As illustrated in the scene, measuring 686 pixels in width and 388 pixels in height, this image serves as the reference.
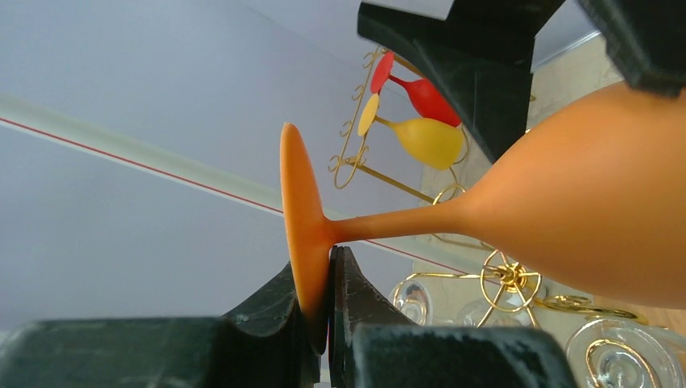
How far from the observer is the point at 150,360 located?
31 millimetres

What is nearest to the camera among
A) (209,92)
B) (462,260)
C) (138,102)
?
(462,260)

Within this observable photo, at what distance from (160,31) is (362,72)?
19.27 inches

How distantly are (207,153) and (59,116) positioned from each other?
0.431 meters

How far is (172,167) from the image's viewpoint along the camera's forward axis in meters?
0.307

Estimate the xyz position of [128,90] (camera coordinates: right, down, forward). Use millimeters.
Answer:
(-413, -199, 646)

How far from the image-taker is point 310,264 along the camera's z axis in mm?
96

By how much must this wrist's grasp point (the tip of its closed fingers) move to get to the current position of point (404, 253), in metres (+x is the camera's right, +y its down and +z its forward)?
(0.078, 0.047, 0.290)

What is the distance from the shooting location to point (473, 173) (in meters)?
0.810

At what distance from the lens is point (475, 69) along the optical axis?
0.179 meters

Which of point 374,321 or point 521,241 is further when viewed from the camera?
point 521,241

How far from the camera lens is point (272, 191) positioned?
1.166 ft

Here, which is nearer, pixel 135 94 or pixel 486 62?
pixel 486 62

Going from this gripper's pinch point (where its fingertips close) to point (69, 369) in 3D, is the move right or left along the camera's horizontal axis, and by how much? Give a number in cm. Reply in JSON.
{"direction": "left", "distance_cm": 1.6}

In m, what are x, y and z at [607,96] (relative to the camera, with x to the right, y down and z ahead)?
(0.072, -0.028, 0.095)

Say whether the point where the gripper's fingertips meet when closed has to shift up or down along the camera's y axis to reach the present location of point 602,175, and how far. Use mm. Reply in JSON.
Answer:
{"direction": "up", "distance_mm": 30}

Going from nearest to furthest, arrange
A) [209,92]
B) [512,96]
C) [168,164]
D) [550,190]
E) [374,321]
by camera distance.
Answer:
[374,321] < [550,190] < [512,96] < [168,164] < [209,92]

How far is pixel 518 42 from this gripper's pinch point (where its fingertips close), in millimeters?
148

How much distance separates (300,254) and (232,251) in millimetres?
606

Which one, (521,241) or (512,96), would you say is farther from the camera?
(512,96)

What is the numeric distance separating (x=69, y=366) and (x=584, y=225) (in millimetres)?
109

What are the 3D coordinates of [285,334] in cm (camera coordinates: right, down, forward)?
(-1.1, 2.4, 6.2)

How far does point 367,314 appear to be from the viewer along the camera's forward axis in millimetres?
78

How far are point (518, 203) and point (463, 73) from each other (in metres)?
0.101

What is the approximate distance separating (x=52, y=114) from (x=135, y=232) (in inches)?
14.56

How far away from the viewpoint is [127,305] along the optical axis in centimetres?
55.2

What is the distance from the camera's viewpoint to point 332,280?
10.9 cm
